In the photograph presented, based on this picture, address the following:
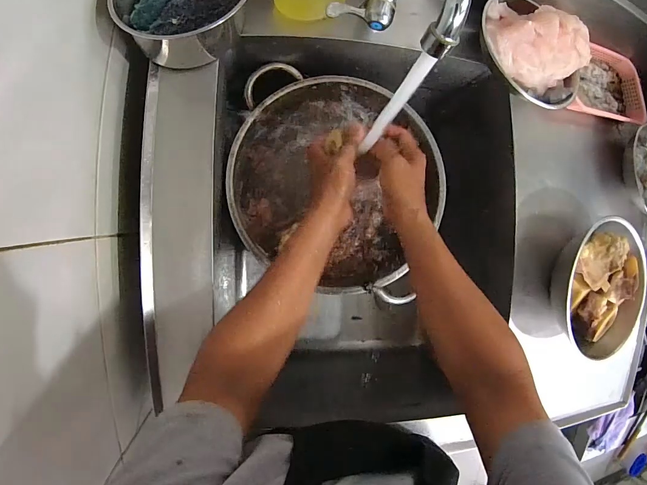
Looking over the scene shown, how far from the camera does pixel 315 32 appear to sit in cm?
46.3

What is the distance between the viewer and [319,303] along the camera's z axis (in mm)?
748

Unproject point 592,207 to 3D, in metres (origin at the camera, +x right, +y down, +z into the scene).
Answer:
(0.453, -0.070, 0.506)

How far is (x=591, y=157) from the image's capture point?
0.502m

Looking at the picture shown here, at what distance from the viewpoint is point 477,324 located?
0.339 metres

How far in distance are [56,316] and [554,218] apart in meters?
0.647

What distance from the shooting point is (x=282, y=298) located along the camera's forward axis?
1.279 ft

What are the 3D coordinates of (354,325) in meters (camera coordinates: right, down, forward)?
(0.067, 0.174, 0.770)

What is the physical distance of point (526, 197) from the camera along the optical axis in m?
0.481

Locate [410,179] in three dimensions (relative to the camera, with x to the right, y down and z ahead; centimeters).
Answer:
(9.8, -7.2, 41.0)

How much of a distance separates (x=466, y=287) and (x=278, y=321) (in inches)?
7.88

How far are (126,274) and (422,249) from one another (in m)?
0.388

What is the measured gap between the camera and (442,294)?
14.40 inches

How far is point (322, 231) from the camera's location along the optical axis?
423 mm

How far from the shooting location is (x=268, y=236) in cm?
60.3
